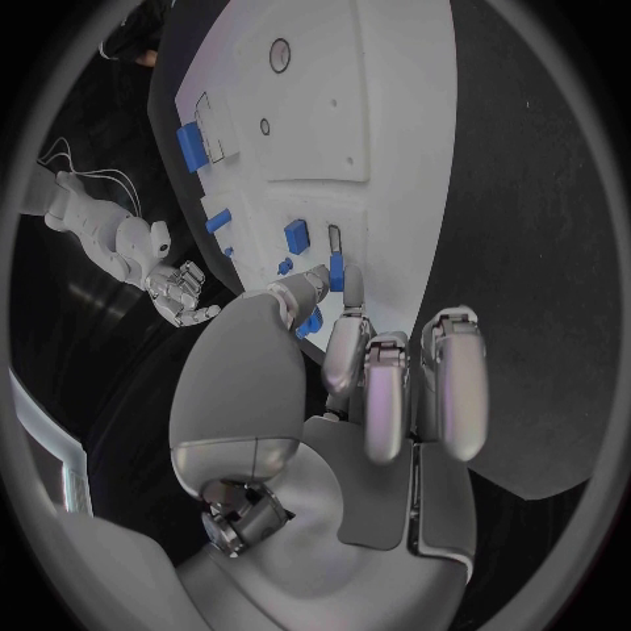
The z-distance from the camera to the surface at <292, 237> is 150 mm.
The z-distance from the camera to the surface at <472, 251> is 86 mm.
The z-distance from the camera to the surface at <341, 180> is 115 mm.
